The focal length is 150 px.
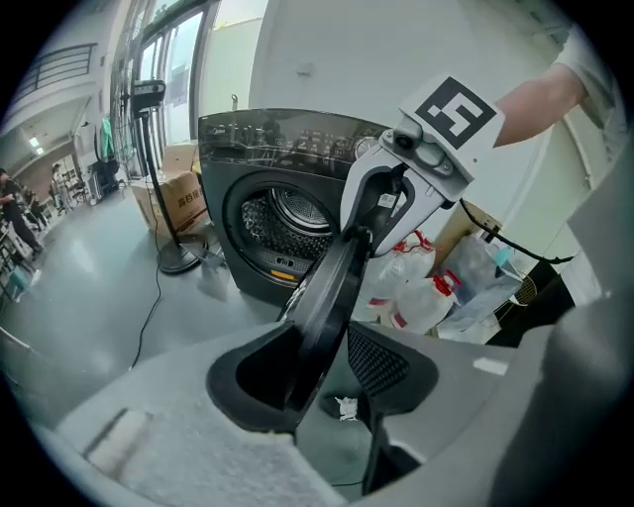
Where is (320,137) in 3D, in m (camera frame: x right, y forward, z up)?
(0.003, 0.269, 0.236)

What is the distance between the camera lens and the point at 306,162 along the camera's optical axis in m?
0.308

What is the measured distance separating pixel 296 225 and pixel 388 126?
1.426ft

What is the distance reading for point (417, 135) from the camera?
0.330 feet

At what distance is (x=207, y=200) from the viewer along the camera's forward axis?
444 millimetres

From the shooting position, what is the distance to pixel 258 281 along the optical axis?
0.678 meters

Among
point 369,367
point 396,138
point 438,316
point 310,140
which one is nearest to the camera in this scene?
point 369,367

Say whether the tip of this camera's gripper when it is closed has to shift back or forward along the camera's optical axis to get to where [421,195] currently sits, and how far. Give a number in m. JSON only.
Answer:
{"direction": "forward", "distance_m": 0.021}

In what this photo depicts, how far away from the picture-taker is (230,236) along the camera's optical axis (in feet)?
1.778

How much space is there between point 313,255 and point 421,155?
0.512 m

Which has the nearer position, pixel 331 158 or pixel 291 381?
pixel 291 381

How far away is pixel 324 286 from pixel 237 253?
57.9cm

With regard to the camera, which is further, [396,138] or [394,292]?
[394,292]

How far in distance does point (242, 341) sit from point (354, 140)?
1.157 feet

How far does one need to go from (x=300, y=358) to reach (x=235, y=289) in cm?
90.2

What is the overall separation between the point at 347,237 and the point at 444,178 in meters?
0.121

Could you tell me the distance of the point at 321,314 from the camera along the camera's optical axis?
105 mm

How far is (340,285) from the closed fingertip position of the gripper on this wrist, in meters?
0.028

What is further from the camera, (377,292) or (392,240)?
(377,292)

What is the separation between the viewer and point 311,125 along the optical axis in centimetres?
25.5

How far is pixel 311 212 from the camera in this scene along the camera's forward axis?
0.534m

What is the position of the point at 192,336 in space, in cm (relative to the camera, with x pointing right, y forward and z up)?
(-64.5, 57.0, -44.0)

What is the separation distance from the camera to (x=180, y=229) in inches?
38.23

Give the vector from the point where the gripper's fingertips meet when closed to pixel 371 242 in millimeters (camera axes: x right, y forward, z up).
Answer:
(53, 57, 63)

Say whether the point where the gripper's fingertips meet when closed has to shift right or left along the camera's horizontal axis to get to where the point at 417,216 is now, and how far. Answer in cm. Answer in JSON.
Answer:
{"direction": "right", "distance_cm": 9.2}

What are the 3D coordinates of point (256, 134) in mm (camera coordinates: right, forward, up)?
(-146, 282, 271)

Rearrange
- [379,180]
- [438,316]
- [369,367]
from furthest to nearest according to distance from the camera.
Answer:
1. [438,316]
2. [379,180]
3. [369,367]
